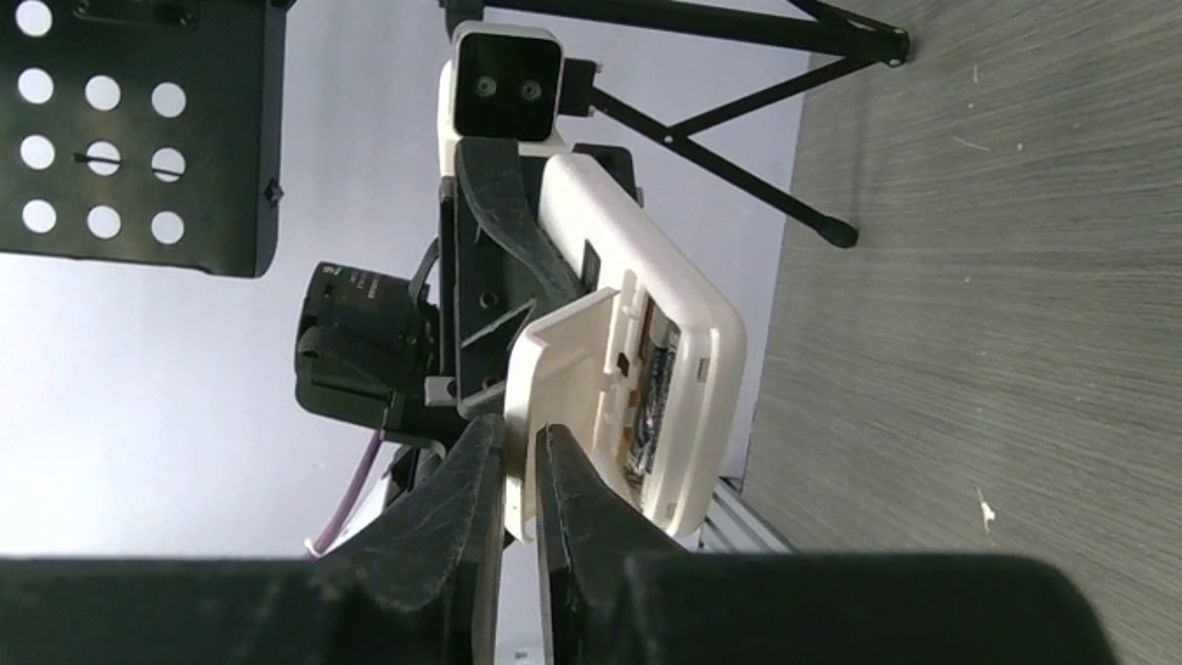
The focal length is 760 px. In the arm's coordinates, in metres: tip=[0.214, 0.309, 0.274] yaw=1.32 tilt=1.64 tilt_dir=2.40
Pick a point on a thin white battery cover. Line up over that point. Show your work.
Thin white battery cover: at (557, 379)
Going straight down, the gripper lands at: (660, 458)
Offset right in the image ≈ 0.011 m (as if seen from straight overhead; perspective puts the point's pixel left of the landing spot)
Offset up in the image ≈ 0.007 m
Image right, in the arm's axes = (cos(yaw), sin(yaw)) = (cos(1.32), sin(1.32)) = (0.248, 0.969)
Image up, in the arm's axes = (-sin(yaw), cos(yaw)) = (-0.969, 0.248)
Move = offset right × image right + offset up × image up = 0.011 × (0.248, 0.969) + 0.007 × (-0.969, 0.248) = (-0.004, 0.012) m
Goal = tip + move = (0.214, 0.309) + (-0.004, 0.012) = (0.210, 0.321) m
Length of the move = √((-0.004)² + 0.012²) = 0.013 m
Already lined up (within 0.02 m)? 0.013 < 0.02, so yes
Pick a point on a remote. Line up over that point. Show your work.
Remote: at (690, 342)
Going straight down, the gripper lands at: (660, 458)
Offset right in the image ≈ 0.027 m
Offset up in the image ≈ -0.003 m
Image right, in the arm's axes = (cos(yaw), sin(yaw)) = (cos(1.32), sin(1.32)) = (0.248, 0.969)
Image up, in the arm's axes = (-sin(yaw), cos(yaw)) = (-0.969, 0.248)
Move = offset right × image right + offset up × image up = 0.027 × (0.248, 0.969) + (-0.003) × (-0.969, 0.248) = (0.010, 0.025) m
Goal = tip + move = (0.214, 0.309) + (0.010, 0.025) = (0.224, 0.334) m
Length of the move = √(0.010² + 0.025²) = 0.027 m
Already lined up (within 0.02 m)? 0.027 ≥ 0.02, so no
